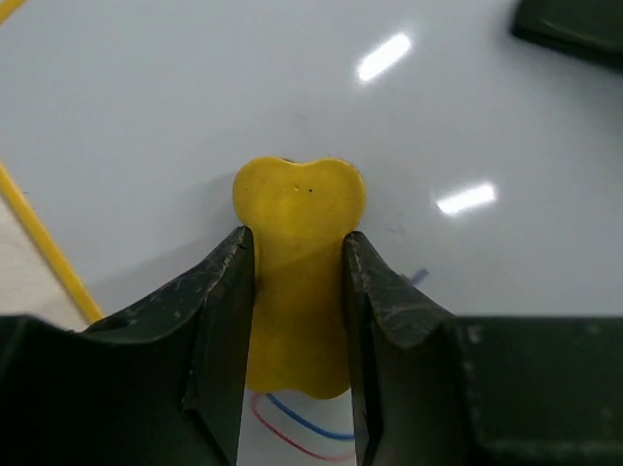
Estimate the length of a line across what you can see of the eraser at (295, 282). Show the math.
Actual span ≈ 6.6 cm
Edges: (292, 389), (300, 164)
Span in pixels = √((300 − 292)² + (389 − 164)²) = 225 px
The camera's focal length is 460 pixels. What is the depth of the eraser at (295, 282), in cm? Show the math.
Distance from the camera = focal length × actual span / span in pixels = 460 × 6.6 / 225 = 13.5 cm
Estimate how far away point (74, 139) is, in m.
0.180
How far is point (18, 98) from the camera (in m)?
0.188
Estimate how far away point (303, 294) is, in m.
0.134
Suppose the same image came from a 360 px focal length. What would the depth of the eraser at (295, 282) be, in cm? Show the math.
Distance from the camera = focal length × actual span / span in pixels = 360 × 6.6 / 225 = 10.6 cm
